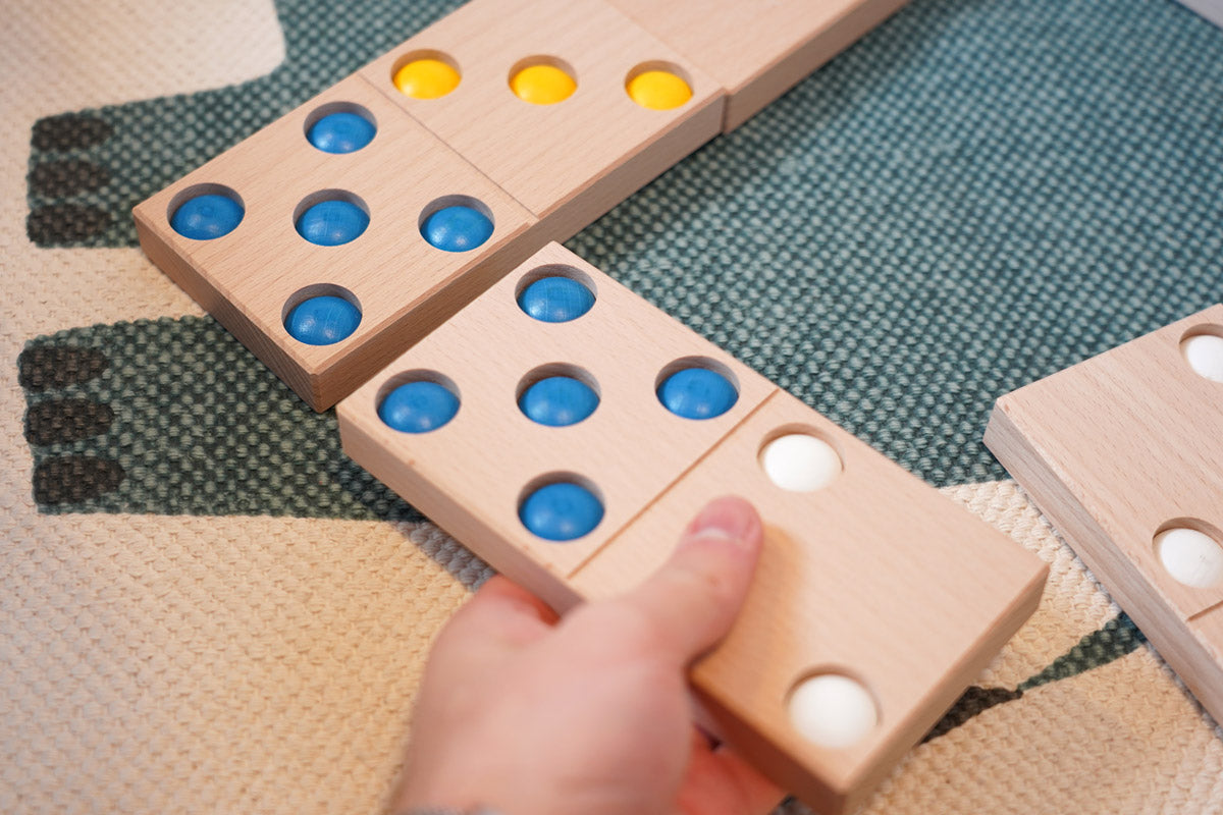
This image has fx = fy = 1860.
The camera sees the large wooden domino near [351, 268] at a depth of 489 mm.
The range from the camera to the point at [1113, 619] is 473 mm.
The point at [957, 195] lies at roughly 549 mm from the camera.
